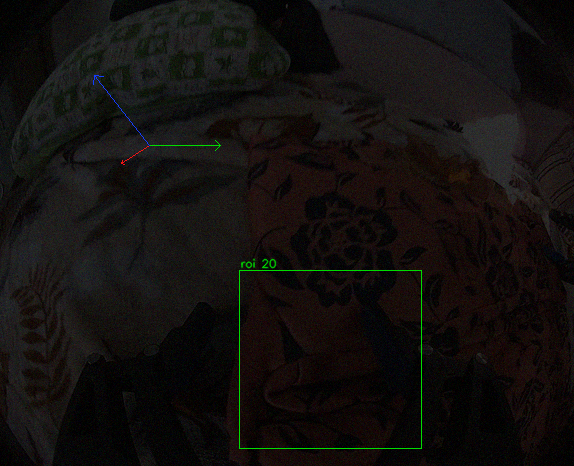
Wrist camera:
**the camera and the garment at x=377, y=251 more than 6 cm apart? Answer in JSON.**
{"answer": true}

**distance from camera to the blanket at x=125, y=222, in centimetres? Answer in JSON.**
{"answer_cm": 14.4}

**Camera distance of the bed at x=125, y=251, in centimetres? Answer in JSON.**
{"answer_cm": 13.2}

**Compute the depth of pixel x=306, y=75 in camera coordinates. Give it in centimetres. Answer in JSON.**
{"answer_cm": 28.4}

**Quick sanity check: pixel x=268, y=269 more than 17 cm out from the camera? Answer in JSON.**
{"answer": false}

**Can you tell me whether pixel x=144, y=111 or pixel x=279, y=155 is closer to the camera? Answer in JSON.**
{"answer": "pixel x=279, y=155"}

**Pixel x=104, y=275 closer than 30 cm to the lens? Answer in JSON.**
{"answer": true}

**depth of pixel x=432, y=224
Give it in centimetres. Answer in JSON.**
{"answer_cm": 14.1}

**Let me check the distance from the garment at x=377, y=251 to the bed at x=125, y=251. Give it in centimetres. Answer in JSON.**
{"answer_cm": 17.5}

